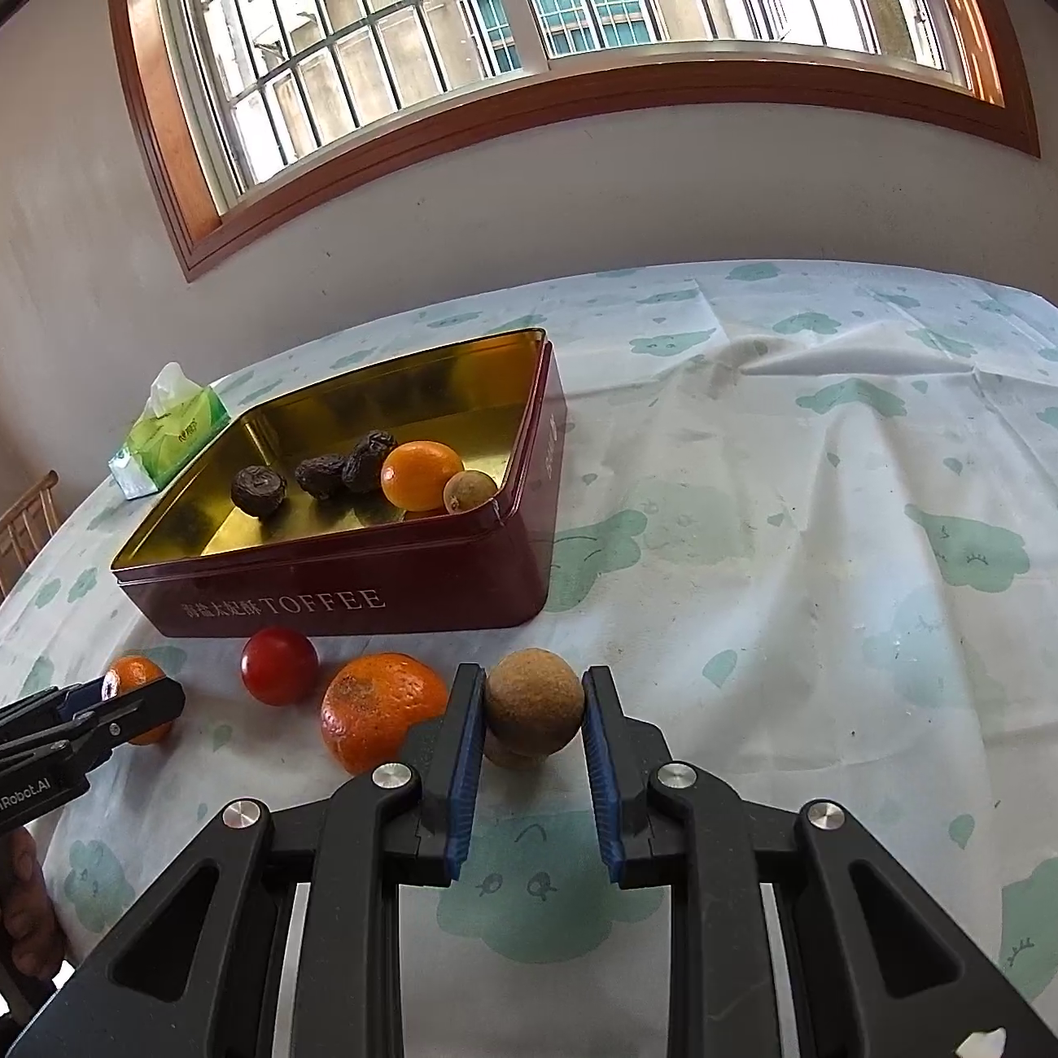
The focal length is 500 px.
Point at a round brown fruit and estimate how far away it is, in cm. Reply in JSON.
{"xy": [535, 699], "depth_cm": 10.5}
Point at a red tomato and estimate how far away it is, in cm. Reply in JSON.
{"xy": [281, 666], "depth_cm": 16.2}
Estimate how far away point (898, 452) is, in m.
0.191
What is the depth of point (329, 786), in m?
0.144
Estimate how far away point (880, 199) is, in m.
0.422
